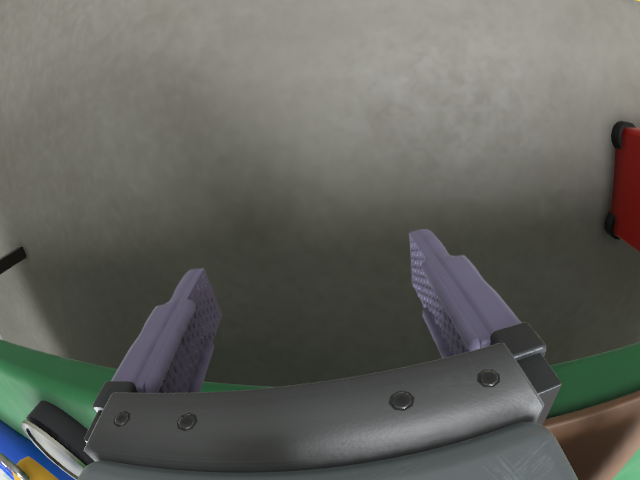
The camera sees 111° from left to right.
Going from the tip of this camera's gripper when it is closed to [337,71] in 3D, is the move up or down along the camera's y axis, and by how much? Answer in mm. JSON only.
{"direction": "up", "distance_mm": 417}

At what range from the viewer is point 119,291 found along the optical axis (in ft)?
3.646

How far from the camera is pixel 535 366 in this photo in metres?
0.064

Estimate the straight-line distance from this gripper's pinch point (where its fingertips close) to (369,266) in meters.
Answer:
0.770

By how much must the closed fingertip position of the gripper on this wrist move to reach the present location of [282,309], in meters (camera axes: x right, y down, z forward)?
(-0.112, 0.199, 0.858)

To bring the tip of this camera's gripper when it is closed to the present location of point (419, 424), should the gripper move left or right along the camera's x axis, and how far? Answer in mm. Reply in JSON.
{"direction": "right", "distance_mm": 22}

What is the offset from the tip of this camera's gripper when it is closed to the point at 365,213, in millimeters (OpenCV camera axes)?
(122, -85, 696)

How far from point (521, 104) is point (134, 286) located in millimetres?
1353

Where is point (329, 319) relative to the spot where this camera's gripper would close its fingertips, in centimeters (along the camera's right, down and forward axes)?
(3.4, 22.7, 84.7)

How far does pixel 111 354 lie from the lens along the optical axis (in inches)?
51.06

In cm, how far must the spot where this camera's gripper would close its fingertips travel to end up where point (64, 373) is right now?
25.3

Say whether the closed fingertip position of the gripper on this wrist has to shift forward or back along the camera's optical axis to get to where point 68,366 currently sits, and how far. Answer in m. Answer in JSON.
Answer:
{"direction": "forward", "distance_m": 0.074}

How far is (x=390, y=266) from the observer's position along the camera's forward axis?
2.946 ft

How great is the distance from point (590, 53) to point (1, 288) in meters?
2.881

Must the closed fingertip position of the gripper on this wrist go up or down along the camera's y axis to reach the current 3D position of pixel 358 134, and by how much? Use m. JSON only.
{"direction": "up", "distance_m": 0.272}

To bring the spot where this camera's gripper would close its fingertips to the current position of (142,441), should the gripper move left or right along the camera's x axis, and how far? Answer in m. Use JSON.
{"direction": "left", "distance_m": 0.032}

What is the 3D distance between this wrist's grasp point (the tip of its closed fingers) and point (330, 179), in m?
0.696

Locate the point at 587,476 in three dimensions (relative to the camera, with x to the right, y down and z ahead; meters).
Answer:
(0.189, 0.167, 0.136)

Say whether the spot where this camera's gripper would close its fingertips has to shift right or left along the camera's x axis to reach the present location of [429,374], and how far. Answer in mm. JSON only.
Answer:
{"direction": "right", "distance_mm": 27}

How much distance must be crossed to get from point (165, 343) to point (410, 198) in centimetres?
78.1
